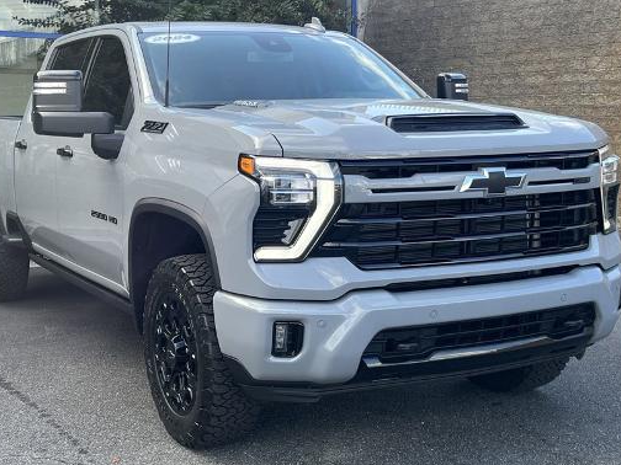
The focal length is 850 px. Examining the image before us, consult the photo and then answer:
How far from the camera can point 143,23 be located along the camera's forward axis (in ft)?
16.3

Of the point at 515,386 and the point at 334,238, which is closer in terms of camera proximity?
the point at 334,238

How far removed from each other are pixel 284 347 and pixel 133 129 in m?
1.64

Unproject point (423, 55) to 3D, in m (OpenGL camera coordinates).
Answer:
(1.89, 2.97, -14.32)

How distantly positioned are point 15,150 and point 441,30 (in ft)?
30.6

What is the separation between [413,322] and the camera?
10.7 feet

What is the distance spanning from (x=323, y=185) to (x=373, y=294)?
1.51 feet

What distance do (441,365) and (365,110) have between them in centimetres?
123

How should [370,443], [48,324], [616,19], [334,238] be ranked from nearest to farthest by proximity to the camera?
[334,238], [370,443], [48,324], [616,19]

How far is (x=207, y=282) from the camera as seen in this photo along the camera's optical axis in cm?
354

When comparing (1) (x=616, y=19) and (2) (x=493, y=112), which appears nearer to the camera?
(2) (x=493, y=112)

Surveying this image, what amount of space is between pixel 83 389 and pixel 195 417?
135 centimetres

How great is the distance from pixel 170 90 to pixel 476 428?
2.31m

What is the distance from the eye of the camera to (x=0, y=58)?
13.5 metres

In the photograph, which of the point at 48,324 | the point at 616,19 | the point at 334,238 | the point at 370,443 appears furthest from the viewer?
the point at 616,19

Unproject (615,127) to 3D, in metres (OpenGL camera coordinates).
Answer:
(4.06, 1.40, -11.46)

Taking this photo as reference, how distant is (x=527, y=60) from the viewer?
1243 centimetres

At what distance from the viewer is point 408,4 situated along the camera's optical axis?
570 inches

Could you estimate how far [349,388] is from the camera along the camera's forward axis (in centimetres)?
330

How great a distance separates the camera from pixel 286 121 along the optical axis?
138 inches

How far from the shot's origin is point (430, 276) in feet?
11.0

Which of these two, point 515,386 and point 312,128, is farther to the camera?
point 515,386

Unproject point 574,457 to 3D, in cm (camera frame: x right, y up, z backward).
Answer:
(119, -101, -386)
